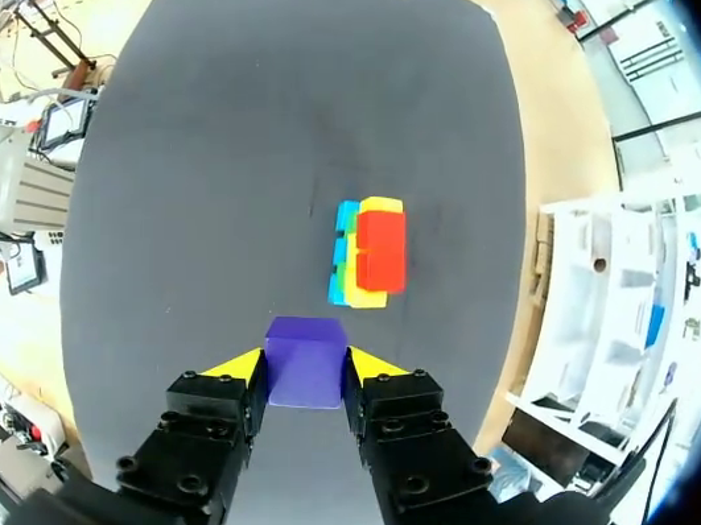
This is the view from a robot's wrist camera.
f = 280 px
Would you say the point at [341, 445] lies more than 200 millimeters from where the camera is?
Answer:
Yes
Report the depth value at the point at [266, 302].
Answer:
296 millimeters
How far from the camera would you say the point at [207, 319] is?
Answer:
281 millimeters
